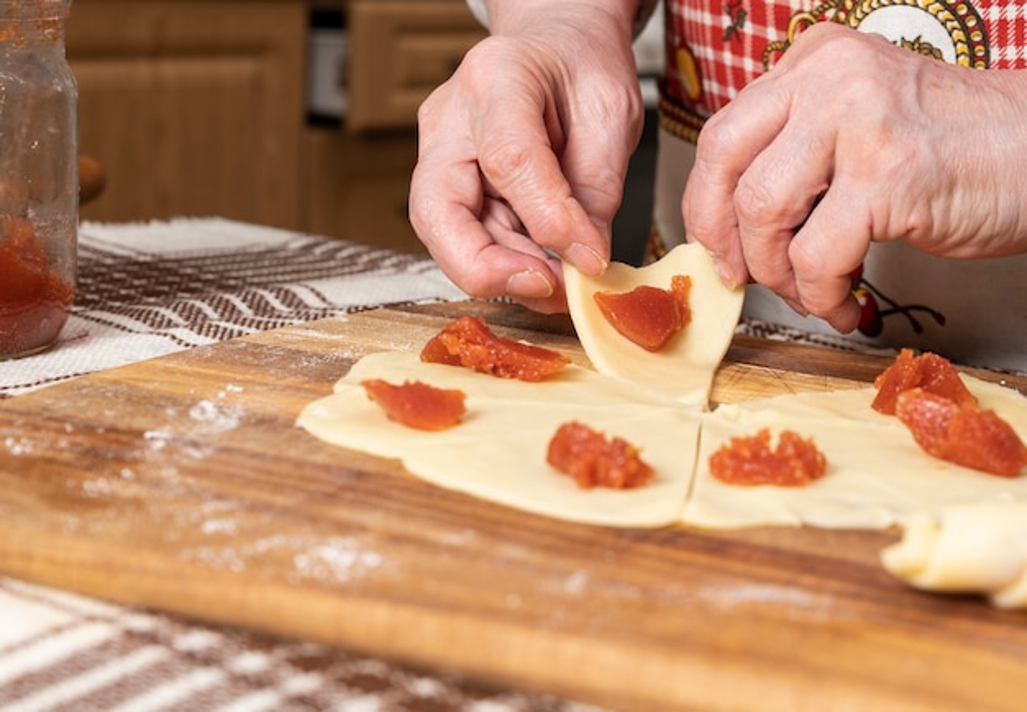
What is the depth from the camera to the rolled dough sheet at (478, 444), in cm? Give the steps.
Edges: (309, 404), (690, 487)
True size across the view: about 12.4 cm
Size in the image = sqrt((690 - 309)^2 + (487 - 404)^2) = 390 px
Focal length: about 2660 px
Depth = focal length * true size / size in the image = 2660 * 12.4 / 390 = 84.6 cm
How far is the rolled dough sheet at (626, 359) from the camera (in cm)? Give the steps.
Edges: (566, 298), (744, 298)
True size across the view: about 6.4 cm
Size in the image = 744 - 566 = 178 px
Depth = focal length * true size / size in the image = 2660 * 6.4 / 178 = 95.6 cm
